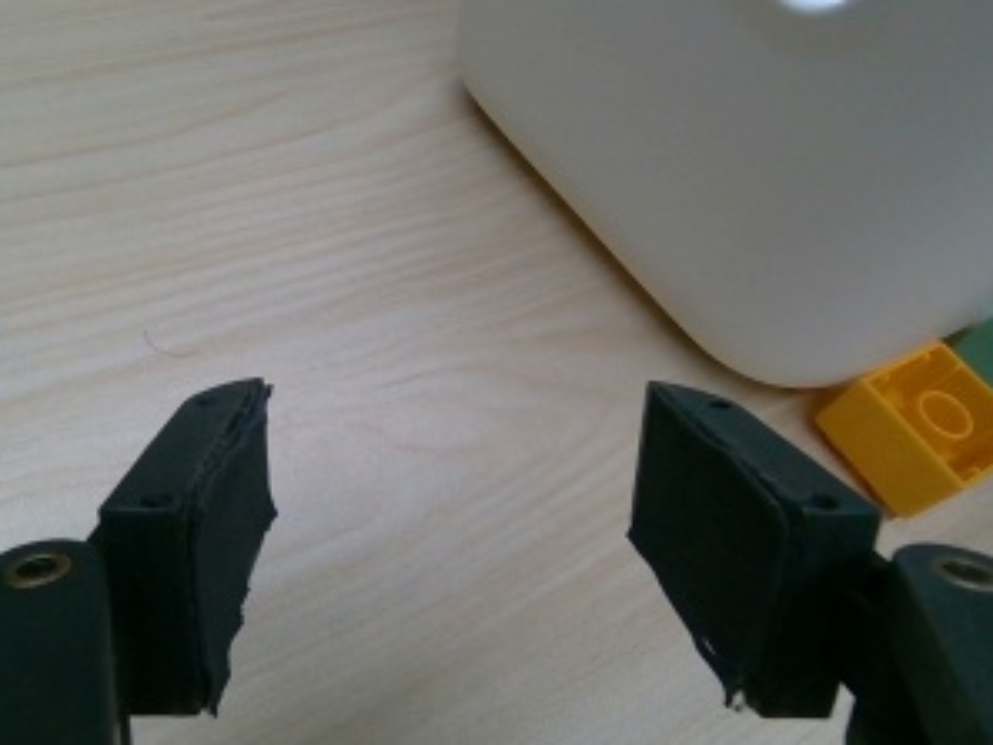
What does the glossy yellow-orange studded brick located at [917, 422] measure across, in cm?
3.7

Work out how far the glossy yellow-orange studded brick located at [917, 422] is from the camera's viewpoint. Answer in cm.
17.0

